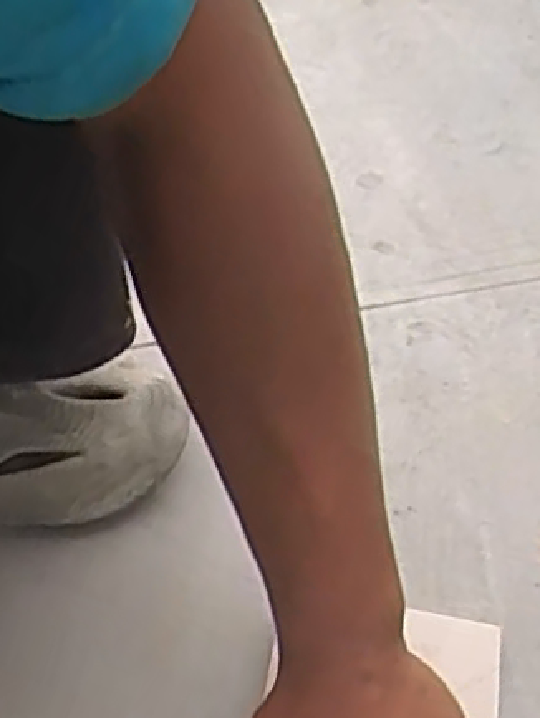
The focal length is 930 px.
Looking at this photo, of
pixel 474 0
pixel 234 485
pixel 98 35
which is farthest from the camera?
pixel 474 0

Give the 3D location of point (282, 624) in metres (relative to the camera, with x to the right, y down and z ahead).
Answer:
(0.005, 0.100, 0.342)

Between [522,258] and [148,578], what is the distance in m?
0.336

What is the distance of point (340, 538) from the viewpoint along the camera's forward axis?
1.066 ft

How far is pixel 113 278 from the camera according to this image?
1.354 feet

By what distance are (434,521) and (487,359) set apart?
12.7 cm

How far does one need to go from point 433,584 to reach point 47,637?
20.0cm

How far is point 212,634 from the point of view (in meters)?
0.465

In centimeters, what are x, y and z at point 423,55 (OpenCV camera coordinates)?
(12.7, -24.6, 78.3)

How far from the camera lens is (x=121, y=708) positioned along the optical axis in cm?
44.7

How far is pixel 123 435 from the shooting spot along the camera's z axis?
49.0 cm

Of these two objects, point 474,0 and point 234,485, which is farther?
point 474,0

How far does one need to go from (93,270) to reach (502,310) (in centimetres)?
30.6

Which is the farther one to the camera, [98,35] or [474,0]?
[474,0]

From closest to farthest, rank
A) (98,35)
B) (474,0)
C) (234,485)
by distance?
(98,35) → (234,485) → (474,0)

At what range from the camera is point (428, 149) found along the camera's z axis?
706 mm

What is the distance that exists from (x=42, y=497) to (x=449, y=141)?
0.412 metres

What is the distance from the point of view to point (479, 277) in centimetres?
62.6

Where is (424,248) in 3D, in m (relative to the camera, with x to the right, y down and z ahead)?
(0.108, -0.075, 0.647)

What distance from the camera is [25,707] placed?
447 mm

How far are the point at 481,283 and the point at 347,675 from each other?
35.0 cm

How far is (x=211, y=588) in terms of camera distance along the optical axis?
0.482 meters
